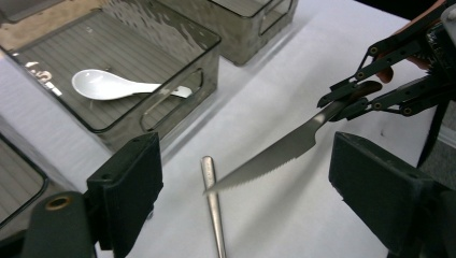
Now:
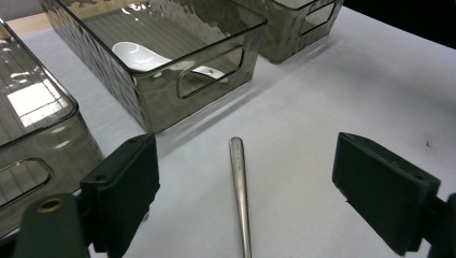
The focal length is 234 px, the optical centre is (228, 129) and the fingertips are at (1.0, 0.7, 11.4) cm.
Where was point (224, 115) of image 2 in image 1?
[193, 133]
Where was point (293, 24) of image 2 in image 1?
[250, 28]
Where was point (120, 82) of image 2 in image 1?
[88, 120]
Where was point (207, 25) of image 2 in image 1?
[166, 33]
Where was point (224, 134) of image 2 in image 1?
[195, 154]
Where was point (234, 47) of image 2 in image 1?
[192, 72]
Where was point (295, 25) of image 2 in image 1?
[252, 29]
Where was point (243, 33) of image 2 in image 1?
[200, 58]
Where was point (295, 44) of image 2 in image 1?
[256, 43]
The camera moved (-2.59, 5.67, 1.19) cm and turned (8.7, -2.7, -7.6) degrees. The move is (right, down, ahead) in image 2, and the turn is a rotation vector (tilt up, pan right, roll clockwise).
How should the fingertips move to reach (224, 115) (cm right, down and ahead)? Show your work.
Same point in image 1: (193, 133)
Lens distortion: small
Corrected for the turn = (193, 133) rotated by (-8.7, 2.7, 7.6) degrees = (201, 165)
Shift in y = 165 - 115 = 50 px
Pixels from centre = 165 - 129 = 36 px
Depth = (focal length * move down - pixels from centre * move ahead) / shift = (234 * 5.67 - 36 * 1.19) / 50 = (1326.78 - 42.84) / 50 = 1283.94 / 50 = 25.7 cm
Right of the camera = (x - centre x) * depth / focal length = (224 - 228) * 25.7 / 234 = -0.4 cm
Down from the camera = (y - centre y) * depth / focal length = (115 - 129) * 25.7 / 234 = -1.5 cm
From the fingertips = (right, down, depth) - fingertips = (-0.4, -1.5, 25.7) - (1.0, 0.7, 11.4) = (-1.4, -2.2, 14.3) cm
Between the fingers? no
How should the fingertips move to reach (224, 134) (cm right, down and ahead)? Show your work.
Same point in image 1: (195, 154)
Lens distortion: small
Corrected for the turn = (195, 154) rotated by (-8.7, 2.7, 7.6) degrees = (200, 186)
Shift in y = 186 - 134 = 52 px
Pixels from centre = 186 - 129 = 57 px
Depth = (focal length * move down - pixels from centre * move ahead) / shift = (234 * 5.67 - 57 * 1.19) / 52 = (1326.78 - 67.83) / 52 = 1258.95 / 52 = 24.2 cm
Right of the camera = (x - centre x) * depth / focal length = (224 - 228) * 24.2 / 234 = -0.4 cm
Down from the camera = (y - centre y) * depth / focal length = (134 - 129) * 24.2 / 234 = 0.5 cm
From the fingertips = (right, down, depth) - fingertips = (-0.4, 0.5, 24.2) - (1.0, 0.7, 11.4) = (-1.4, -0.2, 12.8) cm
Between the fingers? no
